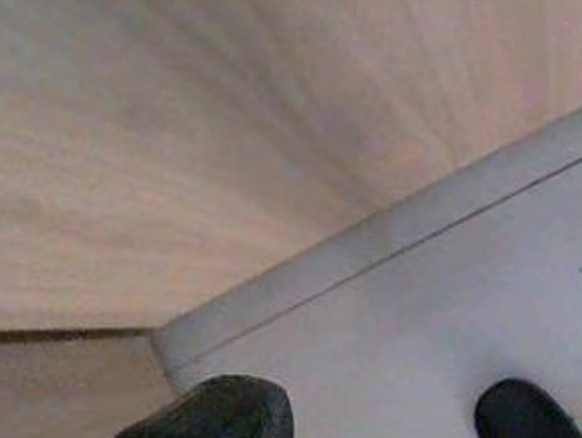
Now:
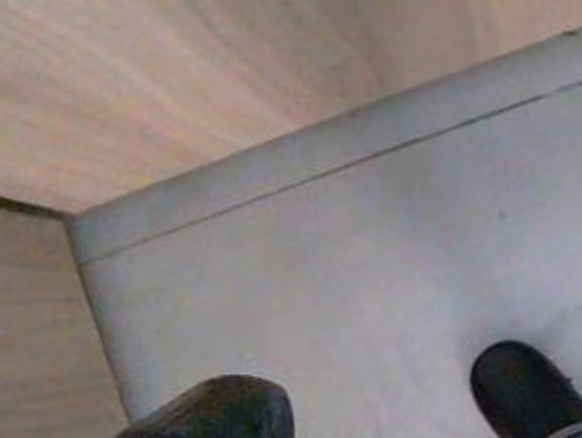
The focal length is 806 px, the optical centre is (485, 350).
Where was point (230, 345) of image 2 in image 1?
[325, 435]
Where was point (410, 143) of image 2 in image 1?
[480, 211]
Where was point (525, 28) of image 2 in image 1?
out of view
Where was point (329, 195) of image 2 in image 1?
[405, 273]
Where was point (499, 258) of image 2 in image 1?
out of view
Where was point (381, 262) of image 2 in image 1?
[465, 333]
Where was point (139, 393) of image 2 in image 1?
out of view
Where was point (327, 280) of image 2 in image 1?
[414, 358]
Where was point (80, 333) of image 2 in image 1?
out of view
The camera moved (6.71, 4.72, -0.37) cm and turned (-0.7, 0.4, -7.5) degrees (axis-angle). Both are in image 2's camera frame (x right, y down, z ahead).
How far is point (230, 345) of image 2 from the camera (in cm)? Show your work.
Same point in image 1: (325, 435)
Lens distortion: small
Without the rotation = (325, 435) rotated by (0.7, -0.4, 7.5) degrees = (310, 403)
Shift in x = 310 - 230 = 80 px
Pixels from centre = 310 - 485 = -175 px
Depth = (focal length * move right - pixels from centre * move ahead) / shift = (806 * 6.71 - (-175) * (-0.37)) / 80 = (5408.26 - 64.75) / 80 = 5343.51 / 80 = 66.8 cm
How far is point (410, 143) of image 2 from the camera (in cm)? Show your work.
Same point in image 1: (480, 211)
Lens distortion: small
Without the rotation = (480, 211) rotated by (0.7, -0.4, 7.5) degrees = (493, 201)
Shift in x = 493 - 410 = 83 px
Pixels from centre = 493 - 485 = 8 px
Depth = (focal length * move right - pixels from centre * move ahead) / shift = (806 * 6.71 - 8 * (-0.37)) / 83 = (5408.26 - (-2.96)) / 83 = 5411.22 / 83 = 65.2 cm
